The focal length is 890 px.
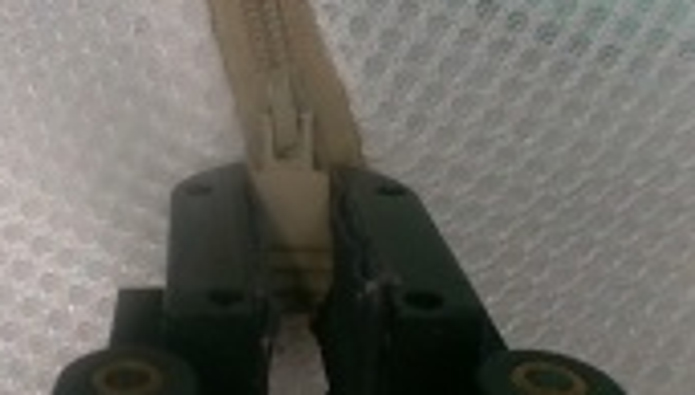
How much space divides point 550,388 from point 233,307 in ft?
0.088

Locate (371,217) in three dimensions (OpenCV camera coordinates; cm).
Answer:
(0.2, 0.2, 9.3)

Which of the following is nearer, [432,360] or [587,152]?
[432,360]

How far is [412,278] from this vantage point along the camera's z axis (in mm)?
81

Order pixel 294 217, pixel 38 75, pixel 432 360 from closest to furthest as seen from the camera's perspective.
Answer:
pixel 432 360
pixel 294 217
pixel 38 75

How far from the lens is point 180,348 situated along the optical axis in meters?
0.075

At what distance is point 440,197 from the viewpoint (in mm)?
132

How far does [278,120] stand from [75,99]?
3.6cm

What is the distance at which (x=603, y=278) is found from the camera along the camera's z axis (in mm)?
137

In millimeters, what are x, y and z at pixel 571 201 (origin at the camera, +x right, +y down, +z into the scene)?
(32, 1, 136)

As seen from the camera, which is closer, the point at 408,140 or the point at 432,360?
the point at 432,360

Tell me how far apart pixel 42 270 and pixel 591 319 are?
8.0 centimetres

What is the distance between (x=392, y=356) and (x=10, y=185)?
0.072 metres

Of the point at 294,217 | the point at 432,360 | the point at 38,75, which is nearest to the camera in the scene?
the point at 432,360

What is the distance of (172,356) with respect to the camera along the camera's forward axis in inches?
2.90

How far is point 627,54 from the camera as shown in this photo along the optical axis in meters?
0.137

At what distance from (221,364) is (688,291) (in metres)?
0.086

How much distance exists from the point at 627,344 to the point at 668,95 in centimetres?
3.7

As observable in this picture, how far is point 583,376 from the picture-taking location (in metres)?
0.076

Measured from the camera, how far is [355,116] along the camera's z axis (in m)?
0.111

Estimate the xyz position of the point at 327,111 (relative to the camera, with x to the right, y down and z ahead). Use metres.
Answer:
(-0.003, -0.010, 0.110)

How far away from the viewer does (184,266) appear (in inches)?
3.26

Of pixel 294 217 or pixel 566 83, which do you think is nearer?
pixel 294 217
